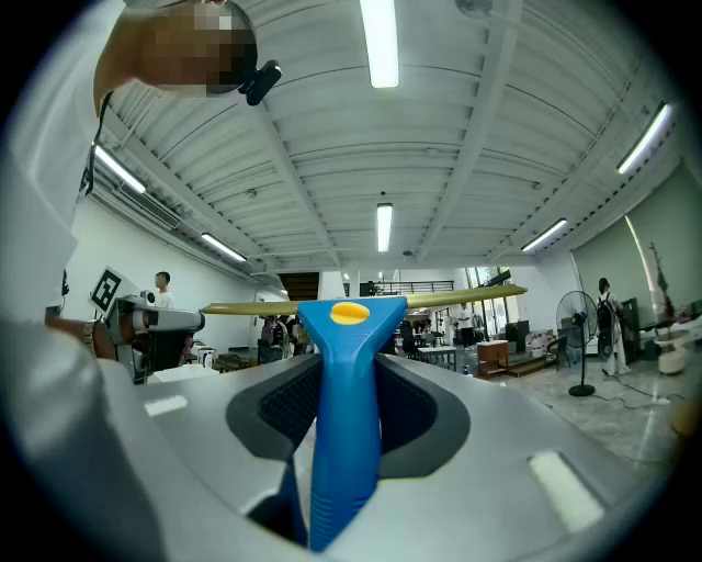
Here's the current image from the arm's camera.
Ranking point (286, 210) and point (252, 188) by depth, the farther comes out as point (286, 210).
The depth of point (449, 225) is 2.7 m.
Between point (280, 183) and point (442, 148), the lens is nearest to point (442, 148).
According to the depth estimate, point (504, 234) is 2.7 m from the camera.
